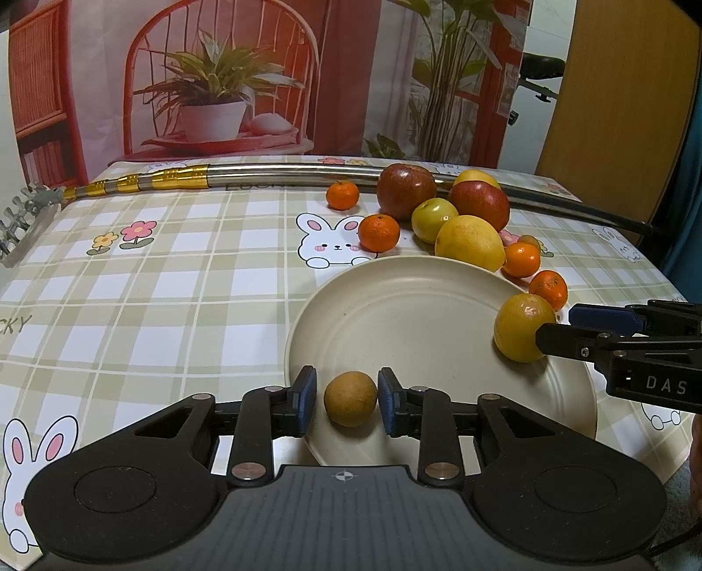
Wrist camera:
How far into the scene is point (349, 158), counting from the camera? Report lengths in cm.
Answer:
approximately 49.8 cm
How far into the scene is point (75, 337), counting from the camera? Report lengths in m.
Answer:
approximately 0.184 m
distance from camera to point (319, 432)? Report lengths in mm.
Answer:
approximately 148 mm
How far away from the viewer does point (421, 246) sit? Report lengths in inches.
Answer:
approximately 12.3 in
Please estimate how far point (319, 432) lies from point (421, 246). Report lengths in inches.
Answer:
approximately 8.6 in
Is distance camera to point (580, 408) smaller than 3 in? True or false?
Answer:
false
